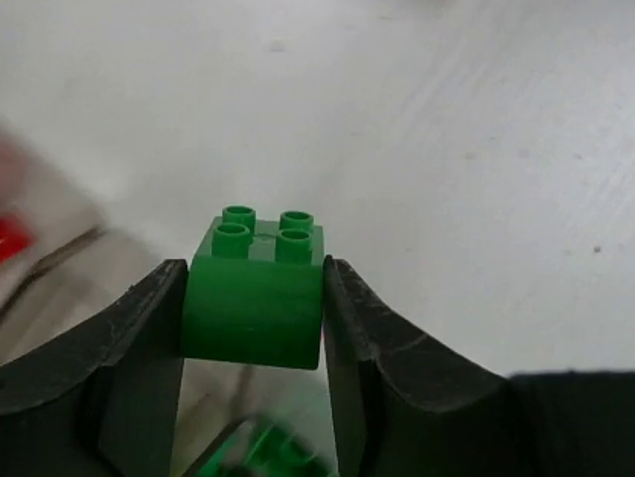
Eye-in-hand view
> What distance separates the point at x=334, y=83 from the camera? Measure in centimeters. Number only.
22.5
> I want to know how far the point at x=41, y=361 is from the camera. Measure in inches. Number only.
3.2
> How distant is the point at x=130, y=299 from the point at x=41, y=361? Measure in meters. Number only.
0.031
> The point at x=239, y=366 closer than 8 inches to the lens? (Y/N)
N
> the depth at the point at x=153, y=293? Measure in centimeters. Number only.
11.6
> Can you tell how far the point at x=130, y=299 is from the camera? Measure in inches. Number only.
4.4
